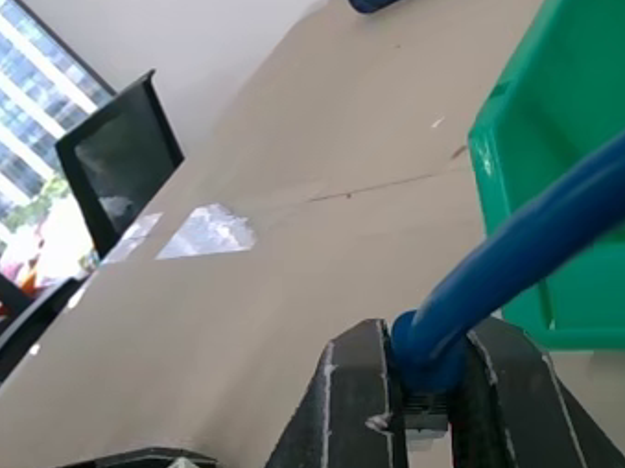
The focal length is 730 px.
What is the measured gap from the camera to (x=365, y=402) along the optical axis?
2.83 inches

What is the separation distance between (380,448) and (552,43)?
166 millimetres

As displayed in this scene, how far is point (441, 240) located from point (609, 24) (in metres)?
0.131

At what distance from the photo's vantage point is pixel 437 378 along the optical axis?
81 mm

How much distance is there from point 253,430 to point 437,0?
400mm

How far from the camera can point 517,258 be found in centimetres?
6.5

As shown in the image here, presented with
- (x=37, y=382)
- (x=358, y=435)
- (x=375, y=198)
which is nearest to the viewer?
(x=358, y=435)

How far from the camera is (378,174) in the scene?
1.378ft

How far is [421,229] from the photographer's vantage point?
13.54 inches

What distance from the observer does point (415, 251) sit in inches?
13.04

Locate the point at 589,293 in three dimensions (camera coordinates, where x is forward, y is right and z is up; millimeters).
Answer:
(181, 70, -15)

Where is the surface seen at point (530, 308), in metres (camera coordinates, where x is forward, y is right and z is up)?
(0.190, 0.058, -0.020)

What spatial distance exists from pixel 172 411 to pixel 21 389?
280mm

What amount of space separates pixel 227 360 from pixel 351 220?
101 mm

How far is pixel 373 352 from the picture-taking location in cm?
8.0

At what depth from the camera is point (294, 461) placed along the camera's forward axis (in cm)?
6.7

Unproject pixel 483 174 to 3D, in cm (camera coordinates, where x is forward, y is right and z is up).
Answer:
(18.4, 4.4, 1.5)

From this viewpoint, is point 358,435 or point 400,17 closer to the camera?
point 358,435

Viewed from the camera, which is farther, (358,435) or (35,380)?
(35,380)

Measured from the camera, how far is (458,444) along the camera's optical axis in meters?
0.081

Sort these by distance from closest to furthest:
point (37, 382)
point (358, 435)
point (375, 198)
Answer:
point (358, 435)
point (375, 198)
point (37, 382)

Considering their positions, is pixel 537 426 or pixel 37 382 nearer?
pixel 537 426
